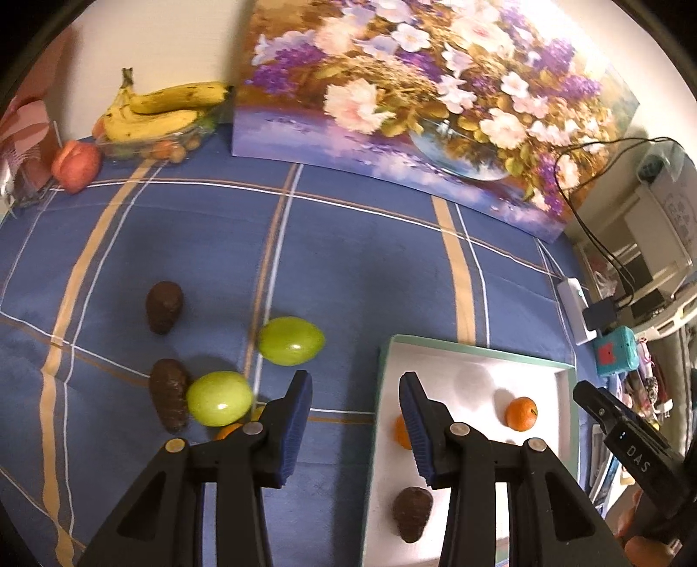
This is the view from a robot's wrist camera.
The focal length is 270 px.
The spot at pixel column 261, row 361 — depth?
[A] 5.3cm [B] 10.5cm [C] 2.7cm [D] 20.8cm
D
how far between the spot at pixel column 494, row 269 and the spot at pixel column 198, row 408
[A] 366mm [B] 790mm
A
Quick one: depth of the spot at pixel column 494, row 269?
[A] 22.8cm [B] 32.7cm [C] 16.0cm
B
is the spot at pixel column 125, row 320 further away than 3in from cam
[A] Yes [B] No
A
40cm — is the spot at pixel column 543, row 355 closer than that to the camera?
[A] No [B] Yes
B
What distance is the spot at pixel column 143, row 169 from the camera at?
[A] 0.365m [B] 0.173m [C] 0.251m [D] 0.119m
C
